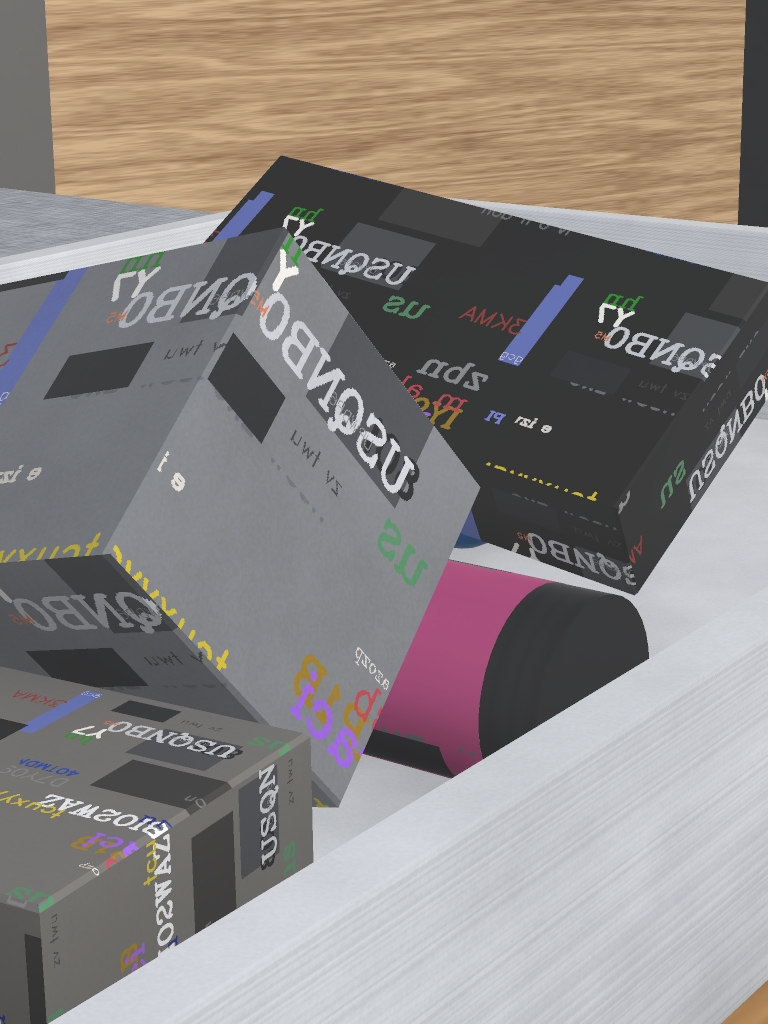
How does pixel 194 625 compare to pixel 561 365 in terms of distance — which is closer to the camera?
pixel 194 625

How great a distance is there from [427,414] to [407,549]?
19.1 cm

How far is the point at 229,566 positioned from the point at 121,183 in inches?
155.29

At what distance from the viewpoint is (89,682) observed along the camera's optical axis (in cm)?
36.7

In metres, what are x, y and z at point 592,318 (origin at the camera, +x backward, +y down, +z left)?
(-0.584, -0.054, -0.058)

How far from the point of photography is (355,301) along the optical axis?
24.12 inches

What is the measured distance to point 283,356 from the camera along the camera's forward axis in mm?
365

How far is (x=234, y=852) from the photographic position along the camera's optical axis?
311mm

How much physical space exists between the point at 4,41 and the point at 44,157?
4.83 inches

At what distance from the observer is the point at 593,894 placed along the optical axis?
13.31 inches

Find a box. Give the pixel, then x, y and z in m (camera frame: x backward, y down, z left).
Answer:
(539, 359), at (-0.579, -0.042, -0.043)

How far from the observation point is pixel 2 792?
12.03 inches

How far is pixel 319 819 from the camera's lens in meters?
0.472

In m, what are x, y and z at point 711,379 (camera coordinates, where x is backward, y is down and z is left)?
(-0.563, -0.035, -0.088)

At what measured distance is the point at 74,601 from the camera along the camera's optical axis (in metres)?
0.345

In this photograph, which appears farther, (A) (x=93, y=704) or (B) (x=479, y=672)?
(B) (x=479, y=672)

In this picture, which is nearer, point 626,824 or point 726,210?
point 626,824

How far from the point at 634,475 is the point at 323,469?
188 millimetres
